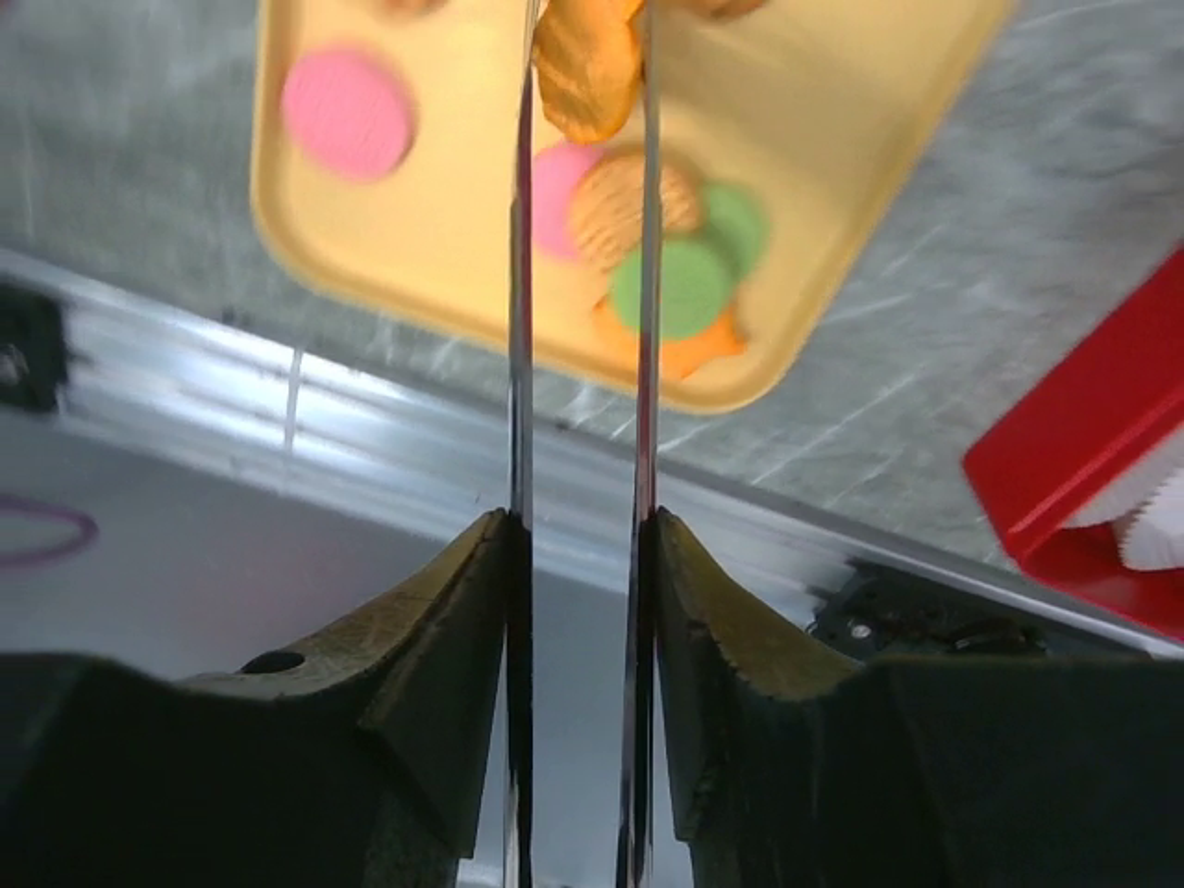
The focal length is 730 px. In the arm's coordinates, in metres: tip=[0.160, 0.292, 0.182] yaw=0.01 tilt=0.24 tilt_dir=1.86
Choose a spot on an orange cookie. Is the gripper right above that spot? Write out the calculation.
Orange cookie: at (585, 41)
Going straight down, the gripper lands at: (622, 258)
Offset right in the image ~ -0.009 m
Offset up in the image ~ 0.072 m
Image right, in the arm's axes = (cos(yaw), sin(yaw)) = (cos(0.01), sin(0.01)) = (1.000, 0.010)
Image up, in the arm's axes = (-sin(yaw), cos(yaw)) = (-0.010, 1.000)
Move = offset right * image right + offset up * image up = -0.009 * (1.000, 0.010) + 0.072 * (-0.010, 1.000) = (-0.010, 0.072) m
Goal = tip + move = (0.160, 0.292) + (-0.010, 0.072) = (0.150, 0.364) m
Length of the move = sqrt((-0.010)**2 + 0.072**2) = 0.073 m
Lined up (within 0.02 m)? 0.073 >= 0.02, so no
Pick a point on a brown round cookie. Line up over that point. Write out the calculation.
Brown round cookie: at (605, 202)
Going straight down, the gripper lands at: (622, 258)
Offset right in the image ~ -0.006 m
Offset up in the image ~ 0.018 m
Image right, in the arm's axes = (cos(yaw), sin(yaw)) = (cos(0.01), sin(0.01)) = (1.000, 0.010)
Image up, in the arm's axes = (-sin(yaw), cos(yaw)) = (-0.010, 1.000)
Move = offset right * image right + offset up * image up = -0.006 * (1.000, 0.010) + 0.018 * (-0.010, 1.000) = (-0.006, 0.018) m
Goal = tip + move = (0.160, 0.292) + (-0.006, 0.018) = (0.154, 0.310) m
Length of the move = sqrt((-0.006)**2 + 0.018**2) = 0.019 m
Lined up to begin with (within 0.02 m)? 0.019 < 0.02, so yes
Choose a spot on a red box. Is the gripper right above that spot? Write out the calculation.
Red box: at (1107, 402)
Going straight down, the gripper lands at: (622, 258)
Offset right in the image ~ 0.189 m
Offset up in the image ~ -0.054 m
Image right, in the arm's axes = (cos(yaw), sin(yaw)) = (cos(0.01), sin(0.01)) = (1.000, 0.010)
Image up, in the arm's axes = (-sin(yaw), cos(yaw)) = (-0.010, 1.000)
Move = offset right * image right + offset up * image up = 0.189 * (1.000, 0.010) + (-0.054) * (-0.010, 1.000) = (0.190, -0.052) m
Goal = tip + move = (0.160, 0.292) + (0.190, -0.052) = (0.350, 0.240) m
Length of the move = sqrt(0.190**2 + (-0.052)**2) = 0.197 m
Lined up (within 0.02 m)? 0.197 >= 0.02, so no
